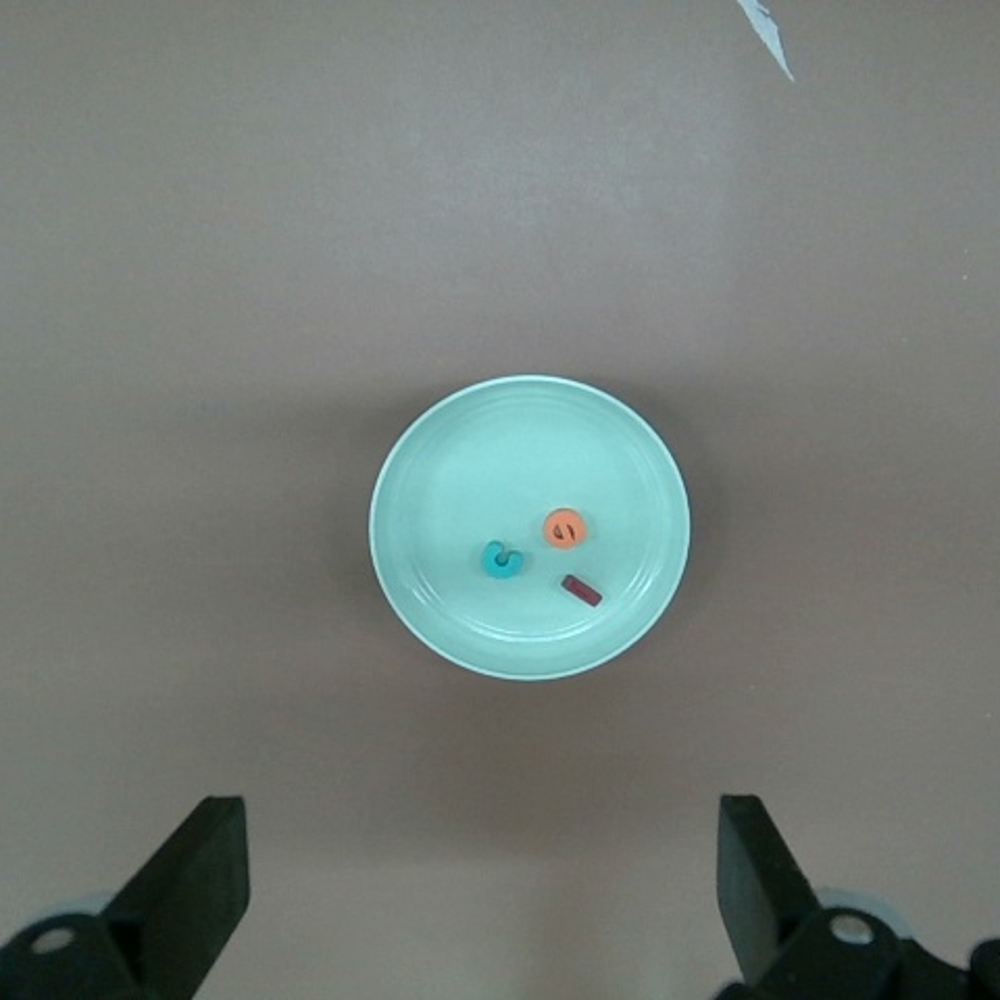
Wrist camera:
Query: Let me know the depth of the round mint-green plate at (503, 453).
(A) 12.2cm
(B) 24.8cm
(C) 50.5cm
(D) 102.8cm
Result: (C)
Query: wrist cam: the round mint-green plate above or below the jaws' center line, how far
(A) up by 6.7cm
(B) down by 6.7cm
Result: (A)
